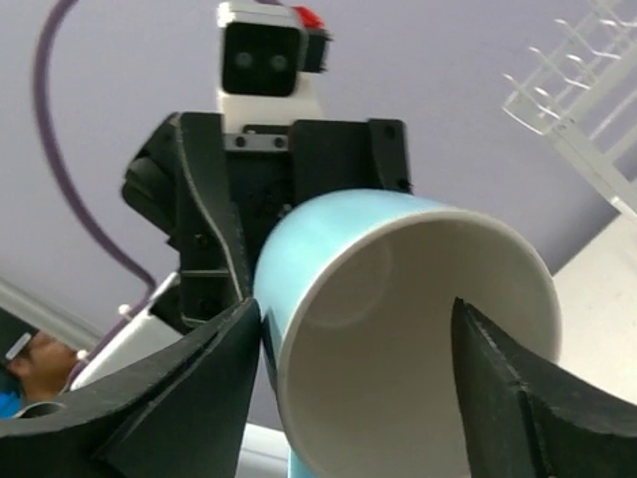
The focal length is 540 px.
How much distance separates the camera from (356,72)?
66.9 cm

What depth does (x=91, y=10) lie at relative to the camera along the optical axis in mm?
642

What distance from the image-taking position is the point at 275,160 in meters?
0.292

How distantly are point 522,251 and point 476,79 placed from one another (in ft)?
1.916

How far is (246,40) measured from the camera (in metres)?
0.274

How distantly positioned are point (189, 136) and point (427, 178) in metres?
0.506

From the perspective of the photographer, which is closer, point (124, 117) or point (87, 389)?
point (87, 389)

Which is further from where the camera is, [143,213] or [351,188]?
[143,213]

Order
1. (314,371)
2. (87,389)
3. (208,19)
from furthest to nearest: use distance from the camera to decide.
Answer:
(208,19) > (314,371) > (87,389)

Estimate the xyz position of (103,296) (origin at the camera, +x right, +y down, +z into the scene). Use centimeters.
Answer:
(-30.0, 8.1, 78.0)

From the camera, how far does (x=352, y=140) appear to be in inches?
11.40

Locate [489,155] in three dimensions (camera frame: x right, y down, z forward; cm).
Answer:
(23.1, -11.3, 70.3)

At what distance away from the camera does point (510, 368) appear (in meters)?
0.091

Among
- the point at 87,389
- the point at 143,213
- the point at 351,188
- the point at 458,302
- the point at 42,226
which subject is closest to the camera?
the point at 87,389

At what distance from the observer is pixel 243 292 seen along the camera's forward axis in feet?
0.674

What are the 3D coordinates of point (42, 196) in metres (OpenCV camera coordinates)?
(-0.356, -0.055, 0.729)

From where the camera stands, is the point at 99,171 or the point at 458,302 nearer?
the point at 458,302

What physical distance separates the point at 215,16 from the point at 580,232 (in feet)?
1.861

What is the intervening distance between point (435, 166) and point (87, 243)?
0.481m

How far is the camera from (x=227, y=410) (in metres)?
0.119

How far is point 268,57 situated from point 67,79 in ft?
1.595

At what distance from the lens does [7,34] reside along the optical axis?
0.656m

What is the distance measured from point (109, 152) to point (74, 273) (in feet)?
0.602
